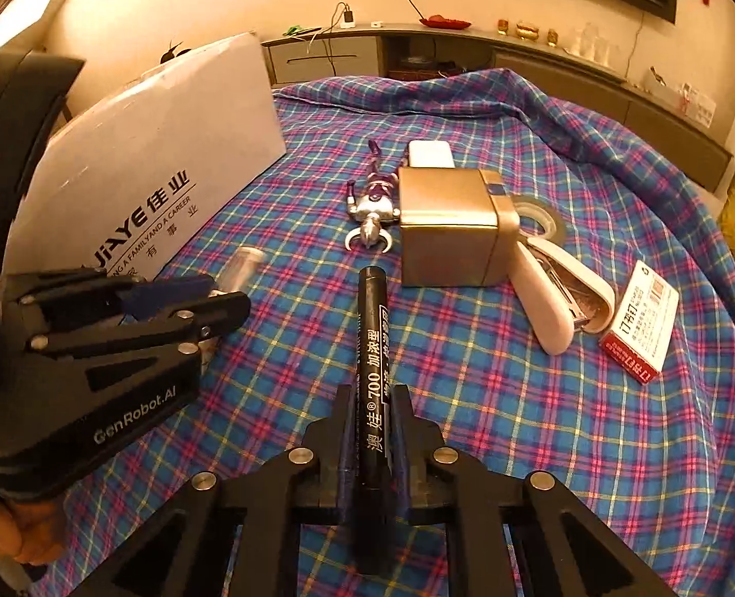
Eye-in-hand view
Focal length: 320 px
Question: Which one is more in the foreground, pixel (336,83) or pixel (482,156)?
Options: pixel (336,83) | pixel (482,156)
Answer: pixel (482,156)

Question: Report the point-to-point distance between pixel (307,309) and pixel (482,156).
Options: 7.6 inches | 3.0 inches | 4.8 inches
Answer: 7.6 inches

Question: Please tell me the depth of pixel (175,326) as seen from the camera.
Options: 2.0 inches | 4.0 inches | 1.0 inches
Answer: 4.0 inches

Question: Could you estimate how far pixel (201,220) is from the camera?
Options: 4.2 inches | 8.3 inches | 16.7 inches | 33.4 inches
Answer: 8.3 inches

